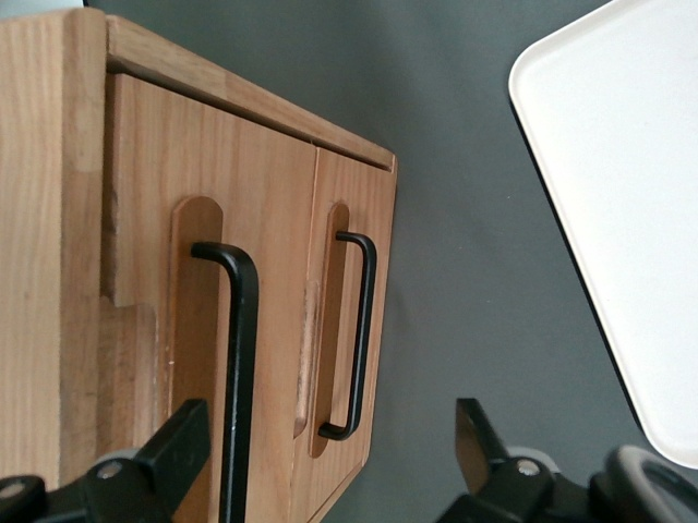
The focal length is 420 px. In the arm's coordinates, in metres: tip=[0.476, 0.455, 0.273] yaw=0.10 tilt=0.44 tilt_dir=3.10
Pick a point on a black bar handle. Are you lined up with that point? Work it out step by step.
Black bar handle: at (335, 433)
Spot straight below the gripper: (470, 294)
Gap right in the image ≈ -0.085 m
Gap up in the image ≈ -0.099 m
Image right, in the arm's axes = (cos(yaw), sin(yaw)) = (cos(0.10), sin(0.10)) = (0.995, 0.100)
Image up, in the arm's axes = (-sin(yaw), cos(yaw)) = (-0.100, 0.995)
Move = gap right * image right + gap up * image up = -0.085 * (0.995, 0.100) + (-0.099) * (-0.100, 0.995) = (-0.075, -0.107) m
Goal = tip + move = (0.476, 0.455) + (-0.075, -0.107) = (0.401, 0.348) m
Length of the move = sqrt((-0.075)^2 + (-0.107)^2) = 0.131 m
Lined up (within 0.02 m)? 0.131 >= 0.02, so no
